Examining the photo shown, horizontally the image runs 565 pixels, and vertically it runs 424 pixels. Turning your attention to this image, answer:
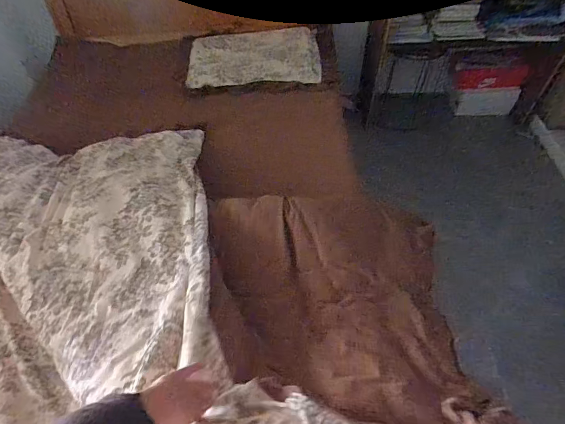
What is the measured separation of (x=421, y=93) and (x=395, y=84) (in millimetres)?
182

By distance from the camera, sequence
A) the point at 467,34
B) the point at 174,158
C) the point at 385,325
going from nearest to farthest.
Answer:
the point at 385,325 < the point at 174,158 < the point at 467,34

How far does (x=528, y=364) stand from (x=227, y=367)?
1.84m

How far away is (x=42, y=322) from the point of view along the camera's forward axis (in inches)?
31.92

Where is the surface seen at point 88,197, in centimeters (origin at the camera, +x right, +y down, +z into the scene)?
(-60.2, -4.4, 104.3)

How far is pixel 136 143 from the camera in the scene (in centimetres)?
131.3

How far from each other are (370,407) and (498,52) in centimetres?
191.5

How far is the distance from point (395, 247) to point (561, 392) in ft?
4.72

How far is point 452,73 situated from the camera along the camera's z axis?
196.8cm

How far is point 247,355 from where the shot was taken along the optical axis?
70.5 centimetres

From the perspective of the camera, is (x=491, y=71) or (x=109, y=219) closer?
(x=109, y=219)

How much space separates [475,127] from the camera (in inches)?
83.58

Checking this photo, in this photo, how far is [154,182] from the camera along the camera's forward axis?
1110 millimetres

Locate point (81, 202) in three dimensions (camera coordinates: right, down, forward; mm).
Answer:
(-621, -29, 1031)

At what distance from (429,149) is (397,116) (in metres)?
0.32

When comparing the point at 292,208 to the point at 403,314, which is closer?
the point at 403,314

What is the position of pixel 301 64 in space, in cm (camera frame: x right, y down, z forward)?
(8.1, -67.6, 163.3)

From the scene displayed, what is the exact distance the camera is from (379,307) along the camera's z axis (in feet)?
2.73

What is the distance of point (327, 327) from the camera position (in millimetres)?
775

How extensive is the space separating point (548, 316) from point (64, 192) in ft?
7.15

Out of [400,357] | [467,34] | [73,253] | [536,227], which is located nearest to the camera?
[400,357]

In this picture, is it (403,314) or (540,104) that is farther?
(540,104)

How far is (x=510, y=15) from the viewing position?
5.749 feet
